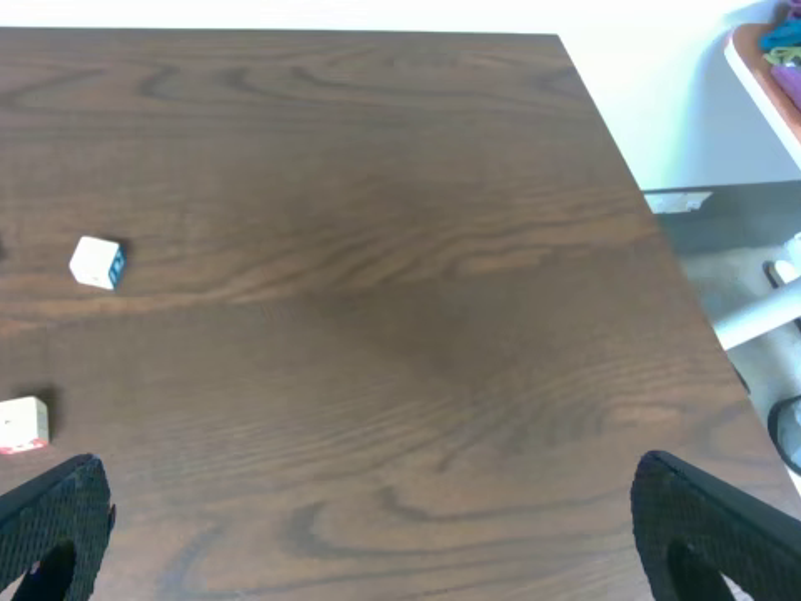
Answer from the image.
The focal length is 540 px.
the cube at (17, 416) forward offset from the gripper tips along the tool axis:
24 centimetres
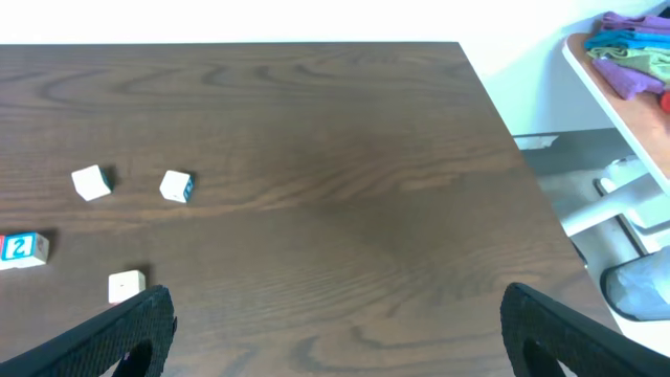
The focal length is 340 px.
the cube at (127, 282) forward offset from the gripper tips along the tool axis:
23 centimetres
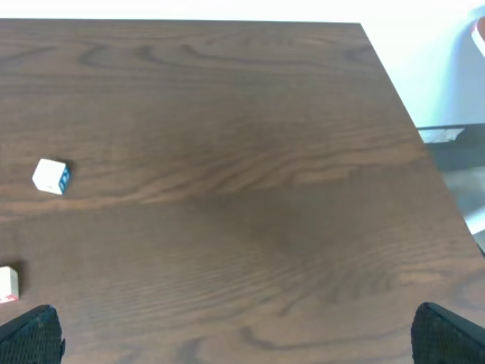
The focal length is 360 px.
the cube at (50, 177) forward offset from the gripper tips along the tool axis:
34 centimetres
